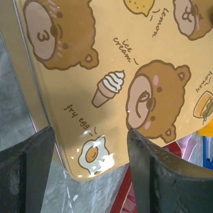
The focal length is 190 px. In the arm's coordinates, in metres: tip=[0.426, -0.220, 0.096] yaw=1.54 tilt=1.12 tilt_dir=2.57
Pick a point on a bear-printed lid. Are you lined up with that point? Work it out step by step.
Bear-printed lid: at (119, 66)
Where the gripper would land, going straight down: (84, 129)
Error right in the image ≈ 0.018 m
Error up in the image ≈ 0.051 m
Image right, in the arm's axes = (cos(yaw), sin(yaw)) = (cos(1.54), sin(1.54)) = (0.031, 1.000)
Image up, in the arm's axes = (-sin(yaw), cos(yaw)) = (-1.000, 0.031)
Move = error right · image right + error up · image up = 0.018 · (0.031, 1.000) + 0.051 · (-1.000, 0.031) = (-0.050, 0.020) m
New position = tip + move = (0.426, -0.220) + (-0.050, 0.020) = (0.376, -0.200) m
Distance to move = √((-0.050)² + 0.020²) = 0.054 m
Lined up (within 0.02 m)? 0.054 ≥ 0.02, so no
